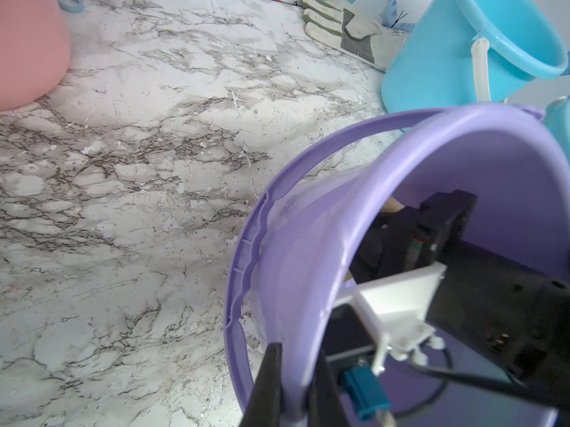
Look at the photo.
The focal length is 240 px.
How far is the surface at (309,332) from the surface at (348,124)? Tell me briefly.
Approximately 393mm.
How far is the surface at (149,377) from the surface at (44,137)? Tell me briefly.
Approximately 247mm.
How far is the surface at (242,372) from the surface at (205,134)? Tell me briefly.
Approximately 260mm.
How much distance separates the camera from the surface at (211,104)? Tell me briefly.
Maybe 330mm.
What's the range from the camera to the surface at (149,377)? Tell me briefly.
211mm or so.
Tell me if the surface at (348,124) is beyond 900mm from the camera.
no
